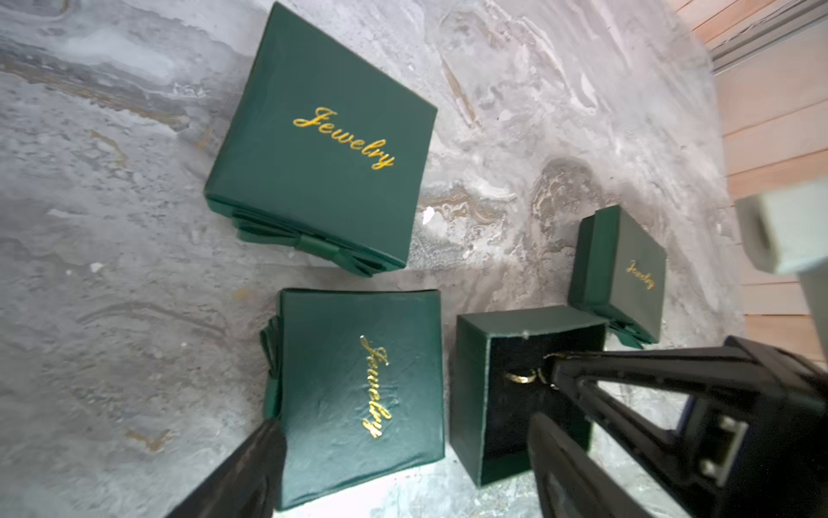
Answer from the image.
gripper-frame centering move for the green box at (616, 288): right 16cm and down 3cm
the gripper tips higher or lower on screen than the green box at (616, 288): lower
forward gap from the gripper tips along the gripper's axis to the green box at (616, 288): 13cm
